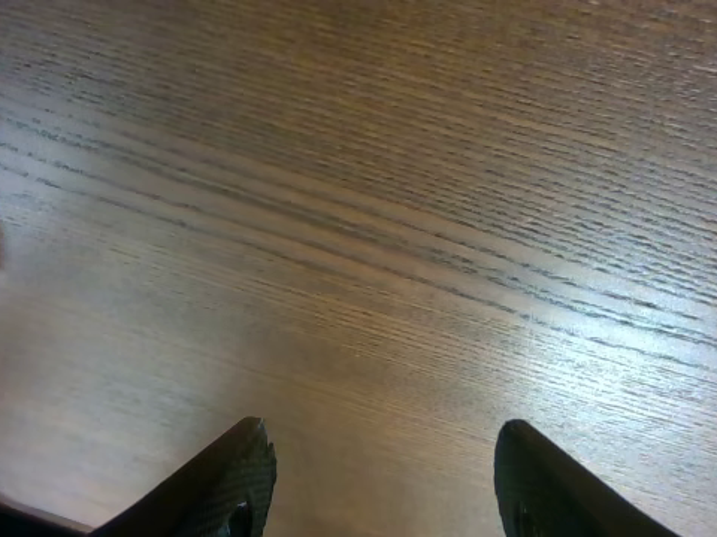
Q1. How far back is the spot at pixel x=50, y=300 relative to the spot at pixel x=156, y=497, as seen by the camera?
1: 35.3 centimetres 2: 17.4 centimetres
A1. 2

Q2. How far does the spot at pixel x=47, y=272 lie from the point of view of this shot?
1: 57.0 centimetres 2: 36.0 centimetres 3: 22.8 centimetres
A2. 3

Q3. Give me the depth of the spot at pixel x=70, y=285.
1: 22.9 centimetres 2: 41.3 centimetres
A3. 1

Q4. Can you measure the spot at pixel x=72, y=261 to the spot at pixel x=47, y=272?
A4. 1.8 centimetres

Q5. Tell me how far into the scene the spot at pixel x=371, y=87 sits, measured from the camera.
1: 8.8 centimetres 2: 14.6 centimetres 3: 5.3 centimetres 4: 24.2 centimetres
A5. 2

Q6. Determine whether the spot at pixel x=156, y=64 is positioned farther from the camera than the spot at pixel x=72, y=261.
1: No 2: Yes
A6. 1

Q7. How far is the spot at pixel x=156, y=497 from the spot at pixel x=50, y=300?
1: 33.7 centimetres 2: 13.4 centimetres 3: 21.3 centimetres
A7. 3

